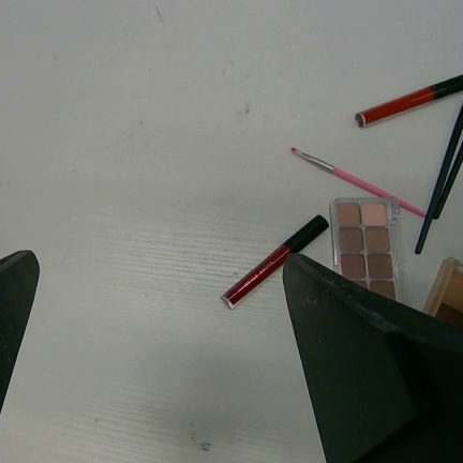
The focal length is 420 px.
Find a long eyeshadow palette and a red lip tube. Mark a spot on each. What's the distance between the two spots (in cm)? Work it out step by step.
Long eyeshadow palette: at (364, 222), depth ≈ 33.5 cm
Red lip tube: at (316, 224), depth ≈ 33.1 cm
Gap in the image plane ≈ 4.0 cm
Depth gap = 33.5 − 33.1 = 0.4 cm
Straight-line distance = √(gap in the image plane² + depth gap²) = √(4.0² + 0.4²) = 4.0 cm
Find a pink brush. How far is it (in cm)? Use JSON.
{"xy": [324, 165], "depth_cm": 35.0}
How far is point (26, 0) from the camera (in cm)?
42.6
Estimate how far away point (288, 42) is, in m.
0.385
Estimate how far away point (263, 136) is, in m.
0.365
